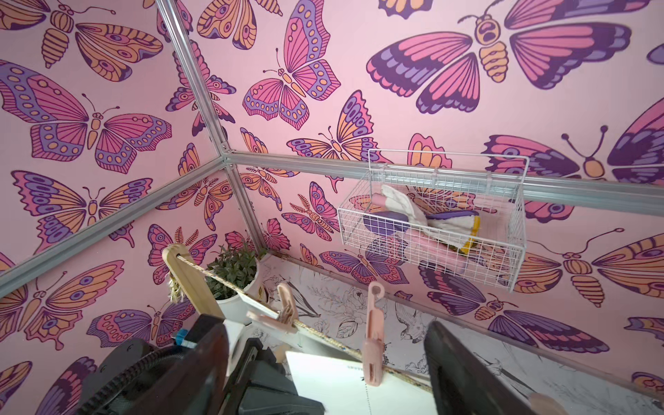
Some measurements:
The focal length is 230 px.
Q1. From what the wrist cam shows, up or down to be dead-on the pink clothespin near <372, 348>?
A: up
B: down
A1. B

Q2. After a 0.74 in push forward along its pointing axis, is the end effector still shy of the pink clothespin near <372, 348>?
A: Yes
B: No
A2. A

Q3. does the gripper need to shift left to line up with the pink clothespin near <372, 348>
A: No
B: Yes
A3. A

